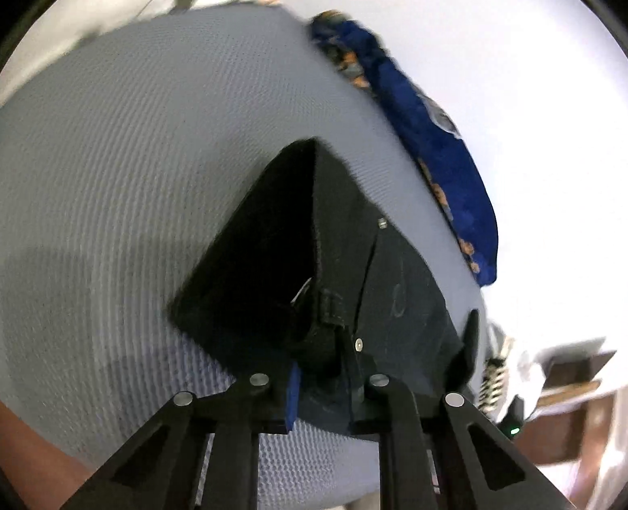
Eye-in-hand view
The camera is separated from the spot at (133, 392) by 10.8 cm.
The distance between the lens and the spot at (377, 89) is 34.9 cm.
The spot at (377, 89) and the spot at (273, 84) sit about 20.6 cm from each other.
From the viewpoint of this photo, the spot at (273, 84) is 24.1 cm away.
